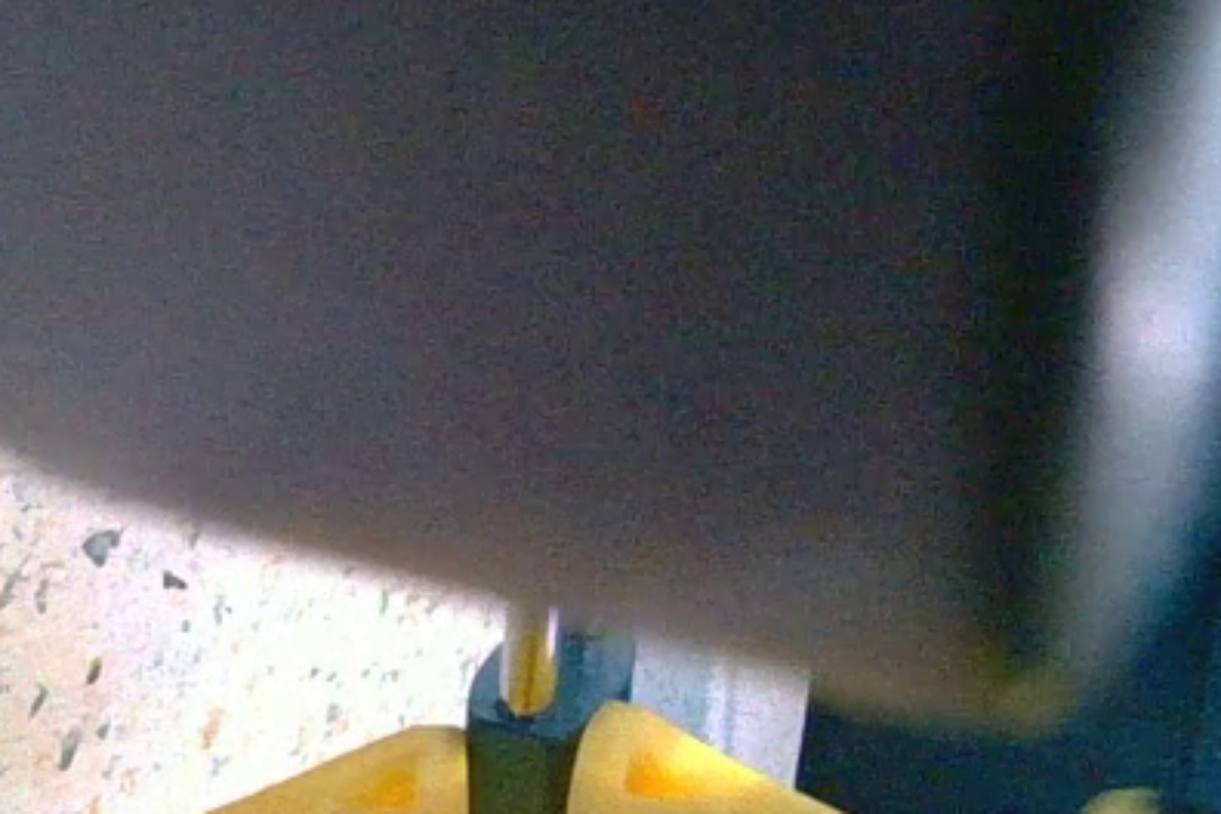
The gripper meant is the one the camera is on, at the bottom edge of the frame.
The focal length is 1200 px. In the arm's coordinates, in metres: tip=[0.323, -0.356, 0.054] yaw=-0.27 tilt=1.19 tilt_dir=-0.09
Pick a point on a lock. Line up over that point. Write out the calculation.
Lock: at (513, 766)
Going straight down, the gripper lands at: (94, 671)
Error right in the picture ≈ -0.009 m (measured in the arm's xy plane; from this camera angle, the point appears right of the landing spot)
Error up in the picture ≈ 0.009 m (measured in the arm's xy plane; from this camera angle, the point appears below the landing spot)
Picture right, in the arm's axes = (cos(yaw), sin(yaw)) = (cos(-0.27), sin(-0.27)) = (0.964, -0.267)
Picture up, in the arm's axes = (-sin(yaw), cos(yaw)) = (0.267, 0.964)
Move = error right · picture right + error up · picture up = -0.009 · (0.964, -0.267) + 0.009 · (0.267, 0.964) = (-0.006, 0.011) m
Target = tip + move = (0.323, -0.356) + (-0.006, 0.011) = (0.317, -0.345) m
Length of the move = √((-0.006)² + 0.011²) = 0.013 m
Lined up before the move (within 0.02 m)? 0.013 < 0.02, so yes
